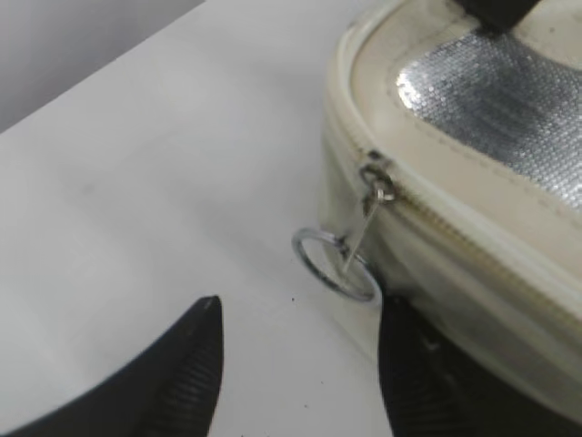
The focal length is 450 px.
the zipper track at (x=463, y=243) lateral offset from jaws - Right 1 in
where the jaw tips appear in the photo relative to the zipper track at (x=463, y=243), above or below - Below
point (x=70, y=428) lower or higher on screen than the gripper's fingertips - Lower
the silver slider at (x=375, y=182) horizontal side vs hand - Right
